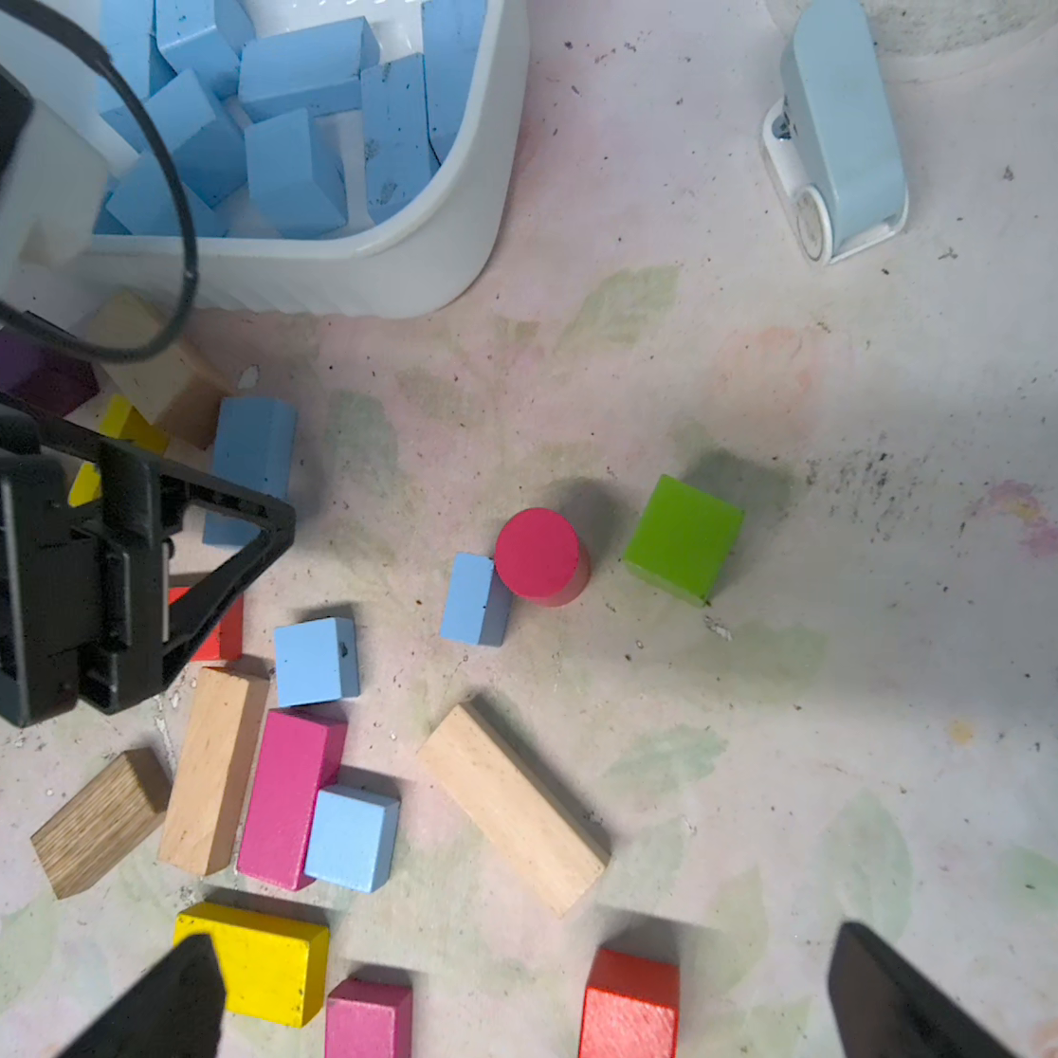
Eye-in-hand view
To set a cup down right next to the blue cube at (353, 815), which side of the image should it go on, left or right?
Left

From the camera's view, a person staring at the green cube at (687, 527) hears 'look at the blue cube at (353, 815)'. Which way do they turn, left or right?
Left

